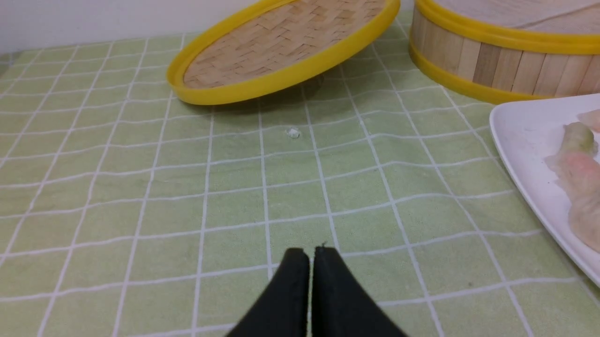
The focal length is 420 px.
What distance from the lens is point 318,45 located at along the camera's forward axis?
41.2 cm

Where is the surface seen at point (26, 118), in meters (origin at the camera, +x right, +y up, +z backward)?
(-0.280, 0.056, -0.432)

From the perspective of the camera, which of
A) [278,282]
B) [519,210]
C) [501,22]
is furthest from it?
[501,22]

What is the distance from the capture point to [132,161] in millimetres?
356

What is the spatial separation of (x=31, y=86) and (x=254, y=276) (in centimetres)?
38.6

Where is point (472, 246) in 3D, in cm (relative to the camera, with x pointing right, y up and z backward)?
(11.5, -4.9, -28.8)

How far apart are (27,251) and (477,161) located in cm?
34.7

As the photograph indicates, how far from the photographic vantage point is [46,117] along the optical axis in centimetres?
43.2

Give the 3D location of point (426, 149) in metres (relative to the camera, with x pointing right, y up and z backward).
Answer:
(0.107, 0.021, -0.364)

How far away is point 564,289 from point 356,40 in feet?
0.784

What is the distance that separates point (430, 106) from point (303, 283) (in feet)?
1.165

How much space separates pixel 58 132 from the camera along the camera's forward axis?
410mm

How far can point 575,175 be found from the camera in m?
0.327

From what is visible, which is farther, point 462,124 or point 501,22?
point 501,22

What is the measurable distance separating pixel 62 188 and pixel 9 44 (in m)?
0.343

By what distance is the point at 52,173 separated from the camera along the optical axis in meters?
0.360

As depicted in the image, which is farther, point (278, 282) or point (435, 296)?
point (435, 296)

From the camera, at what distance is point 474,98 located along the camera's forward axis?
0.427 metres

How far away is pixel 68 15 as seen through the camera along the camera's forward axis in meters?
0.550

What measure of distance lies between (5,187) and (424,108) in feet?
1.232

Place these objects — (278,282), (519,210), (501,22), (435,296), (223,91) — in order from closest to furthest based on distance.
(278,282) < (435,296) < (519,210) < (223,91) < (501,22)

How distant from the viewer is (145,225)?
0.303 m
